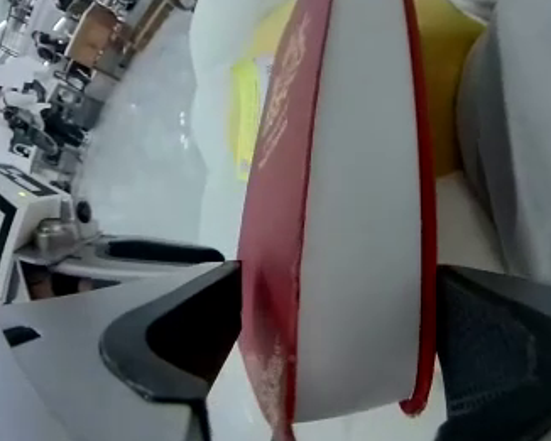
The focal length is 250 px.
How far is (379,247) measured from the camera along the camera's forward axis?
2.67 inches

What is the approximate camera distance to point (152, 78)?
1.726 m

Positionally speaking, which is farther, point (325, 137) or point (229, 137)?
point (229, 137)

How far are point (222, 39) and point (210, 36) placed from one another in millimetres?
40

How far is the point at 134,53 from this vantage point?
2486 mm

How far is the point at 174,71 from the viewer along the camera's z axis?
4.680 feet

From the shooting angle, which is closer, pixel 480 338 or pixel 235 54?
pixel 480 338

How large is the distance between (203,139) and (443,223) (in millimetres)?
496

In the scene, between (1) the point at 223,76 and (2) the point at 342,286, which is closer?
(2) the point at 342,286

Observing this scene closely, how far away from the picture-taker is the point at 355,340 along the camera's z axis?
71mm

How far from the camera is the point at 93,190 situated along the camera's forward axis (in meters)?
2.445

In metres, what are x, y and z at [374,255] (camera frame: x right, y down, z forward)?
(0.026, 0.011, 0.068)

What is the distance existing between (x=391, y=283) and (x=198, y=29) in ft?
2.028

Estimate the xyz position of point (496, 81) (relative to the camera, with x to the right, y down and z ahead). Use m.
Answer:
(0.120, -0.070, 0.093)

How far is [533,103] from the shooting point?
2.70 inches

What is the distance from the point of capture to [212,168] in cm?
50.9

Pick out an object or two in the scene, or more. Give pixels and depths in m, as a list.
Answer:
- book [343, 198]: 0.067 m

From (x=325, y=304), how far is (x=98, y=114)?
13.648 feet
